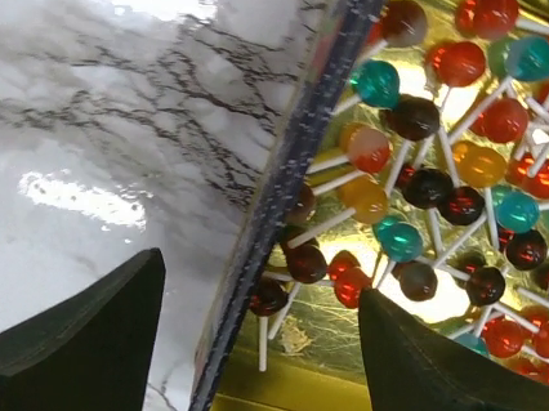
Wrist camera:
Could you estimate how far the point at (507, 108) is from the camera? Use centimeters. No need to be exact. 16
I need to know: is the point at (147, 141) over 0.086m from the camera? Yep.
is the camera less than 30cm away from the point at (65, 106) Yep.
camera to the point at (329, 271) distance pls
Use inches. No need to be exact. 7
